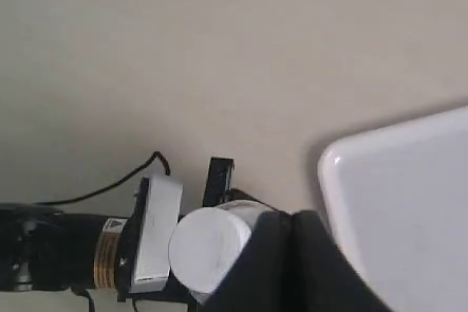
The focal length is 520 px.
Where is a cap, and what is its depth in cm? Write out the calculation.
Pixel: (209, 250)
Edge pixels: (180, 281), (228, 210)
Size in pixels = √((228 − 180)² + (281 − 210)²) = 86 px
Real size ≈ 4.3 cm
Depth = focal length × real size / size in pixels = 520 × 4.3 / 86 = 26.0 cm
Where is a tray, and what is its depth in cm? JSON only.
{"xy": [454, 232], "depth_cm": 45.3}
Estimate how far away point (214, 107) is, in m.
0.54
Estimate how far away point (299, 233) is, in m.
0.10
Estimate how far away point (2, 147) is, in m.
0.56
